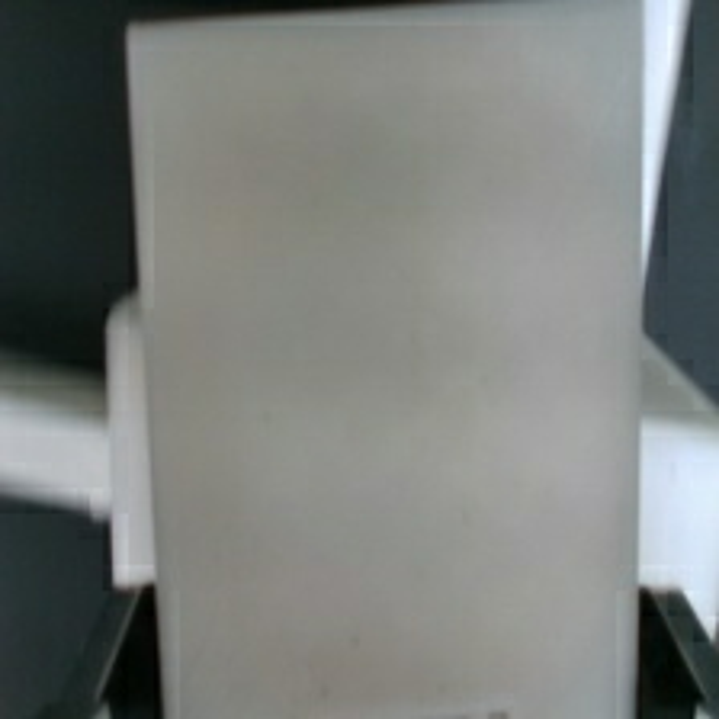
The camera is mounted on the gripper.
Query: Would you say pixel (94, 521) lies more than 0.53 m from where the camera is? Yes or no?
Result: No.
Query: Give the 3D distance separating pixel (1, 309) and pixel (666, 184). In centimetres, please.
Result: 29.8 cm.
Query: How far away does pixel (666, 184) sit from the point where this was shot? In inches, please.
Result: 8.3 in.
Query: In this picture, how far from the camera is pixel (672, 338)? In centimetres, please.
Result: 22.0 cm.
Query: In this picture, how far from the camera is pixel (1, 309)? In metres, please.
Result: 0.238 m.
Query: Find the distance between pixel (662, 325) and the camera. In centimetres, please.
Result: 21.9 cm.
